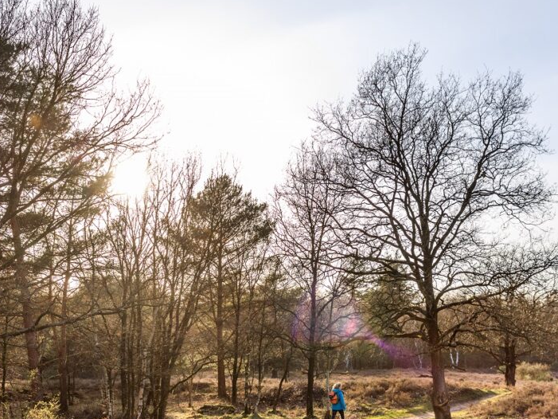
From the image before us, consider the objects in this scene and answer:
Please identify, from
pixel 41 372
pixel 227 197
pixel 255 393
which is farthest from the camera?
pixel 255 393

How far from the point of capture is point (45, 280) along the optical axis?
15763 millimetres

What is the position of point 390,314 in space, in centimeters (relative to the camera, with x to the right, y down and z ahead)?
(396, 378, 1793)

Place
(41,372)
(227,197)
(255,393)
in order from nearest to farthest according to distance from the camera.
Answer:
(227,197)
(41,372)
(255,393)

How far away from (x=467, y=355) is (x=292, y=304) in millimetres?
59751

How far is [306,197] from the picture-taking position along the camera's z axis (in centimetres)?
2136

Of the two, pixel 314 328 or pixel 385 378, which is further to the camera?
pixel 385 378

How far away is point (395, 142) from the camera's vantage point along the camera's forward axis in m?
18.8

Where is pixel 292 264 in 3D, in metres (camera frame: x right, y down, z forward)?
(0.64, 2.73, 24.57)

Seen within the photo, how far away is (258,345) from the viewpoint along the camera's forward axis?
30440mm

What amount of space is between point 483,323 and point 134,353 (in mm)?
12265

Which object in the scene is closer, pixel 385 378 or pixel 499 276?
pixel 499 276

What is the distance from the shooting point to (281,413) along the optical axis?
26.9m

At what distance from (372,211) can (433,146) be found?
3.13 metres

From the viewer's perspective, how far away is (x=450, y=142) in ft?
60.7

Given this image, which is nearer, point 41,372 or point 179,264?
point 179,264

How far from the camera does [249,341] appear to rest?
87.3 ft

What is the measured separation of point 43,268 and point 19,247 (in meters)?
4.42

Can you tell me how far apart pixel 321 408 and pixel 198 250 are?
15.6 meters

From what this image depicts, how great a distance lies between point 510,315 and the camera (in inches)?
657

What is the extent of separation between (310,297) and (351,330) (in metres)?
5.33

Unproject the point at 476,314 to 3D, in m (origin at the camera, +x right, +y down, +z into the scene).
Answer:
(6.63, 3.57, 17.11)

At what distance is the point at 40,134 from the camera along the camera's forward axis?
13.1m
